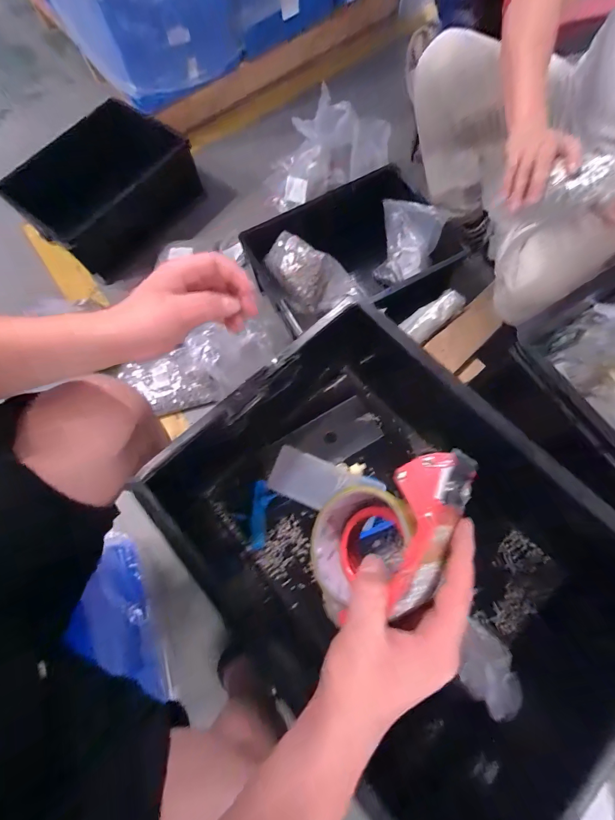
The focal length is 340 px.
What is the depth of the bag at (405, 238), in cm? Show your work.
Edge pixels: (403, 200), (392, 286)
Actual size: about 23.6 cm
Apparent size = sqrt((403 - 392)^2 + (286 - 200)^2) = 87 px
Distance from the camera = focal length * actual size / apparent size = 340 * 23.6 / 87 = 92.2 cm
